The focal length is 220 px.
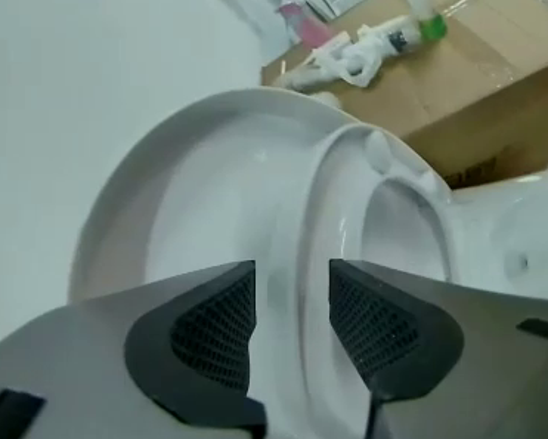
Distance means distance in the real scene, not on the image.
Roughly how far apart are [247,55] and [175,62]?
15.59 inches

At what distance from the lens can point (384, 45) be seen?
366 millimetres

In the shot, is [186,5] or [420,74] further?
[186,5]

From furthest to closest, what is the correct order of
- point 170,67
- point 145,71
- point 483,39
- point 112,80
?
point 170,67, point 145,71, point 112,80, point 483,39

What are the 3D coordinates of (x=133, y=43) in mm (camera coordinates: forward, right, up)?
(407, -384, 426)

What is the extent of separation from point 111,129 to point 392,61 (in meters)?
0.66

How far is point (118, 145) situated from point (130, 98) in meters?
0.12

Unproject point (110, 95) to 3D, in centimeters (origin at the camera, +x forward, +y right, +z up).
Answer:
(37.1, -36.4, 24.2)

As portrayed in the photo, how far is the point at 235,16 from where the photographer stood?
2.452ft

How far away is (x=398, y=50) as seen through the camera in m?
0.37

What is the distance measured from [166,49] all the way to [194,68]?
0.10m

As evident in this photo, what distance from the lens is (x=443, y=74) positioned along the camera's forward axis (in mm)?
302

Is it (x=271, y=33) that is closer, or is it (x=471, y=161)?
(x=471, y=161)

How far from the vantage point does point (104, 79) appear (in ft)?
1.18

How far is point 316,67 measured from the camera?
46.7 cm

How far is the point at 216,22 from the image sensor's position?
2.134 ft

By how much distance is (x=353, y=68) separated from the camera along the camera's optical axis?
41.0cm
